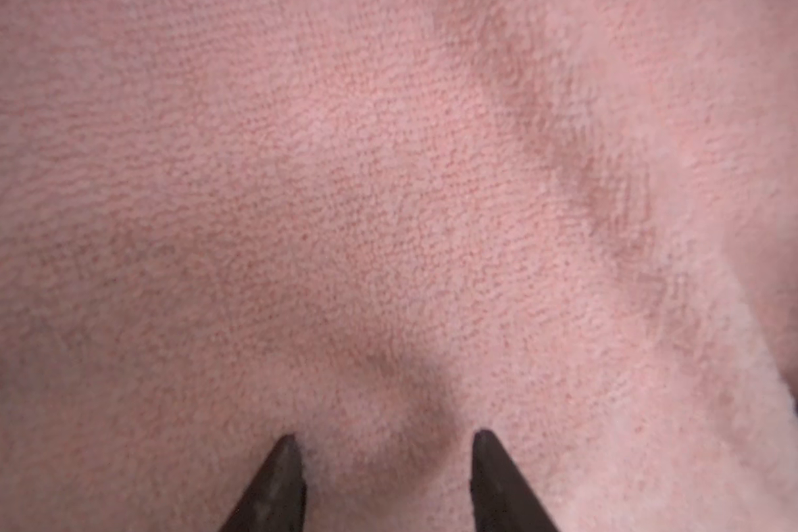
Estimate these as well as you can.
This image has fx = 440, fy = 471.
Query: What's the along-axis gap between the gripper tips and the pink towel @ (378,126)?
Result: 3.2 cm
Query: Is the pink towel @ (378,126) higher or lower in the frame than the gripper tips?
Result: higher
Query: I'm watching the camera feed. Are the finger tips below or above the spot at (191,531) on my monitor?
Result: above
